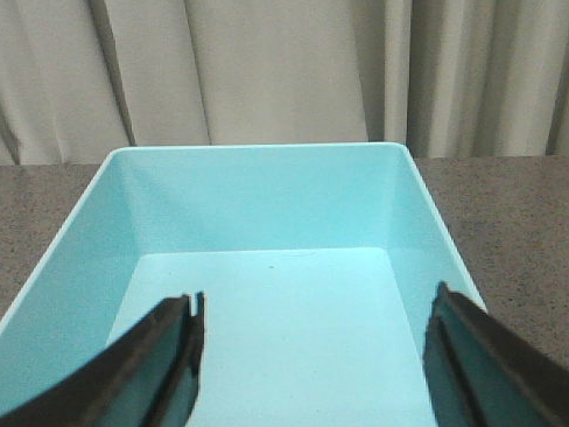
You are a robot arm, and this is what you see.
[request] What's the as-the-crow-flies distance from the box located at (x=274, y=212) to point (x=457, y=215)? Measure in inches. Format: JSON
[reply] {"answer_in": 7.9}
[request] How big is the depth gap between the box located at (x=274, y=212) and point (x=352, y=401)? Measure in inches. Format: JSON
[reply] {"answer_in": 5.2}
[request] Taking point (x=457, y=215) as the closer one, how much farther is point (x=37, y=179)? Measure in inches. Format: JSON
[reply] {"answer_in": 3.5}
[request] Looking at this photo, what's the depth of point (x=140, y=190)? Measure in inches. Format: JSON
[reply] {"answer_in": 19.3}
[request] How far into the scene is point (x=431, y=99), counting from the camera? Measure in inches. Format: JSON
[reply] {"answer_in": 26.2}
[request] Point (x=54, y=2) or point (x=280, y=300), which one's closer? Format: JSON
[reply] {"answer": "point (x=280, y=300)"}
[request] Give an estimate of the distance between point (x=37, y=179) and point (x=431, y=99). Measure in inches. Format: JSON
[reply] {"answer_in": 18.2}
